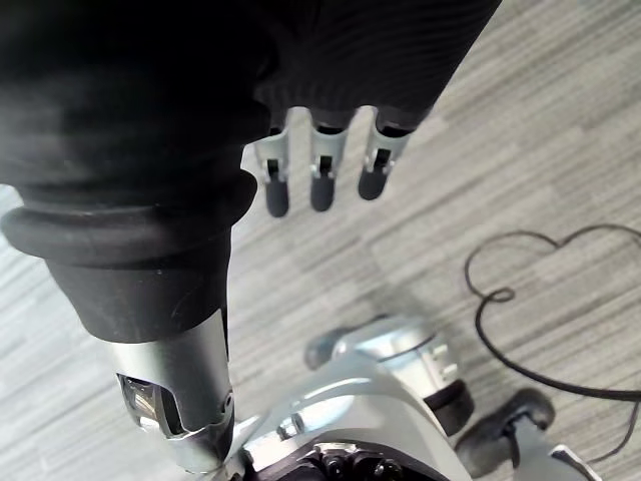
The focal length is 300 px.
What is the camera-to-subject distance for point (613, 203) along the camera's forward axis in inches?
20.73

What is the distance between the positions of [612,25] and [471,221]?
471 mm

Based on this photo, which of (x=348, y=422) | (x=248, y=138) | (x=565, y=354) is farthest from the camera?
(x=565, y=354)

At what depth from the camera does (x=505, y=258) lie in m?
0.55

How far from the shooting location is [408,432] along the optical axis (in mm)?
212

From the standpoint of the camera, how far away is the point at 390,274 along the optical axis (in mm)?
590

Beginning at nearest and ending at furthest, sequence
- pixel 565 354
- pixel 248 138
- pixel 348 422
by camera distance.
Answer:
pixel 248 138 < pixel 348 422 < pixel 565 354

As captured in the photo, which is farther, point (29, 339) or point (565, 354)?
point (29, 339)

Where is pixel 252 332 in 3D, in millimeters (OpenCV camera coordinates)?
(-123, 174, 635)

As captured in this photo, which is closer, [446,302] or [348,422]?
[348,422]

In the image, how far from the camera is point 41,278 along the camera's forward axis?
0.78 meters

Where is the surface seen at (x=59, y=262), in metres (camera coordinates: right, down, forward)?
(-0.051, 0.003, 0.062)

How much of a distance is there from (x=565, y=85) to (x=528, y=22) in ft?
0.50

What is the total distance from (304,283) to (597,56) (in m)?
0.71

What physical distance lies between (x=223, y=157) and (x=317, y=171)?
11.2 centimetres

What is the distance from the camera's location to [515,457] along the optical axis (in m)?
0.47

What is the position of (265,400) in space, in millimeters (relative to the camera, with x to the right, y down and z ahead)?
(-93, 307, 613)

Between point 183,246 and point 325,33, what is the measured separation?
54 millimetres

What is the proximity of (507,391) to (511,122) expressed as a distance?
0.49 meters

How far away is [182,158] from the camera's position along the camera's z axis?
0.179 feet

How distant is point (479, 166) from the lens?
22.82 inches

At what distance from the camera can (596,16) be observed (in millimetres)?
570

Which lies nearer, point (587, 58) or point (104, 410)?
point (587, 58)
